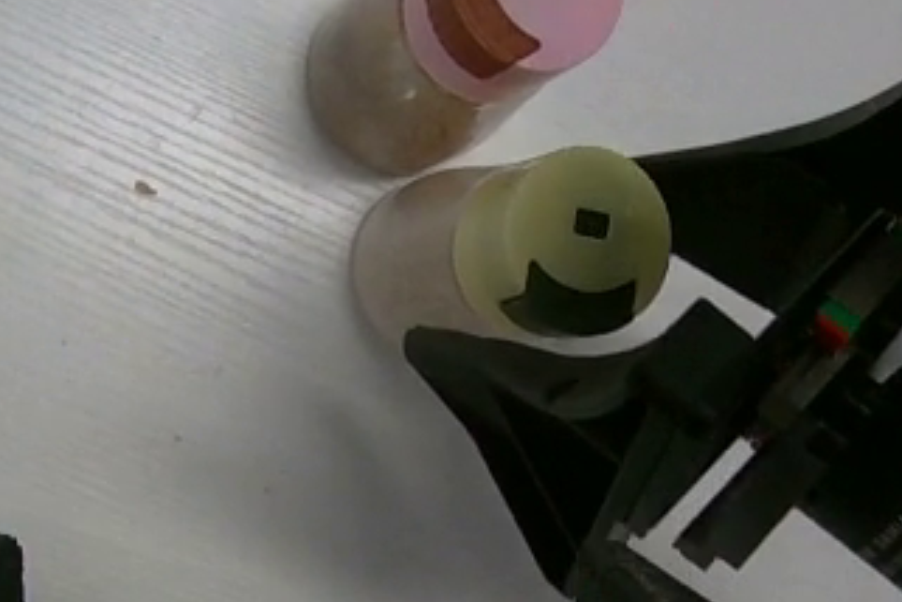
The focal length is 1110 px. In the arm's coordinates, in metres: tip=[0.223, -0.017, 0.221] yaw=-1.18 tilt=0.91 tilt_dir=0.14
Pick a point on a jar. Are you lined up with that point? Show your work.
Jar: at (552, 246)
Where the gripper would land if lowered vertically: (115, 476)
Gap right in the picture ~ 0.094 m
Gap up in the picture ~ 0.062 m
Picture right, in the arm's axes = (cos(yaw), sin(yaw)) = (cos(-1.18), sin(-1.18)) = (0.381, -0.925)
Picture up, in the arm's axes = (-sin(yaw), cos(yaw)) = (0.925, 0.381)
Move = gap right * picture right + gap up * picture up = 0.094 * (0.381, -0.925) + 0.062 * (0.925, 0.381) = (0.093, -0.063) m
Goal = tip + move = (0.223, -0.017) + (0.093, -0.063) = (0.316, -0.080) m
Distance to move = sqrt(0.093**2 + (-0.063)**2) = 0.112 m
Lined up (within 0.02 m)? 0.112 >= 0.02, so no
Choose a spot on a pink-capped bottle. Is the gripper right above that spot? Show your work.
Pink-capped bottle: at (501, 4)
Where the gripper would land if lowered vertically: (115, 476)
Gap right in the picture ~ 0.078 m
Gap up in the picture ~ 0.118 m
Picture right, in the arm's axes = (cos(yaw), sin(yaw)) = (cos(-1.18), sin(-1.18)) = (0.381, -0.925)
Picture up, in the arm's axes = (-sin(yaw), cos(yaw)) = (0.925, 0.381)
Move = gap right * picture right + gap up * picture up = 0.078 * (0.381, -0.925) + 0.118 * (0.925, 0.381) = (0.139, -0.027) m
Goal = tip + move = (0.223, -0.017) + (0.139, -0.027) = (0.362, -0.044) m
Distance to move = sqrt(0.139**2 + (-0.027)**2) = 0.142 m
Lined up (within 0.02 m)? 0.142 >= 0.02, so no
